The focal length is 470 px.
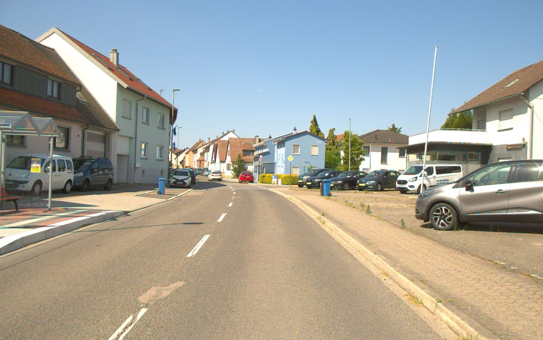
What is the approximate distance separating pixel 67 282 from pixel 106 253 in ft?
7.20

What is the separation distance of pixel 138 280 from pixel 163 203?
15736 mm

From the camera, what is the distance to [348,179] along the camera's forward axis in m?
36.2

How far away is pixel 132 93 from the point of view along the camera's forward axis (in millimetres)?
37750

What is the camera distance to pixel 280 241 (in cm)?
1035

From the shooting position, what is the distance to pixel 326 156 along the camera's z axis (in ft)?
236

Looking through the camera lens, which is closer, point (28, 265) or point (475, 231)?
point (28, 265)

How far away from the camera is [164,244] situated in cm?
992

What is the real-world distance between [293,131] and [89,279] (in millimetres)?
65071

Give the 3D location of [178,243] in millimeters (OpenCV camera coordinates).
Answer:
(-1933, 1459, 9900)

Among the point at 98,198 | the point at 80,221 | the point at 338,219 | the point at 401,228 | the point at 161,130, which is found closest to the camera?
the point at 401,228

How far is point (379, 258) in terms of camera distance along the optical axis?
795cm

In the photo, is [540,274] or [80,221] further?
[80,221]

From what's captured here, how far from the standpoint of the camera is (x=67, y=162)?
23.6 m

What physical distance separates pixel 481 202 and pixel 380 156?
5469cm

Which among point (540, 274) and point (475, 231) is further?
point (475, 231)

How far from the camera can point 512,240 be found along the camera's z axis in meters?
9.18

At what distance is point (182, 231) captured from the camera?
473 inches

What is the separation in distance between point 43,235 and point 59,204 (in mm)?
8823

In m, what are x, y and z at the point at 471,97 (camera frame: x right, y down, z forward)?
(17.94, -6.19, 42.13)

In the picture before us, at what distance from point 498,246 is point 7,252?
892cm

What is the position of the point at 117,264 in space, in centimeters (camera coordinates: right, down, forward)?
(-251, 147, 780)

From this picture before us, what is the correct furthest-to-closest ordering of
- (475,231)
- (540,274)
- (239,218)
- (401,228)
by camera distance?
1. (239,218)
2. (401,228)
3. (475,231)
4. (540,274)
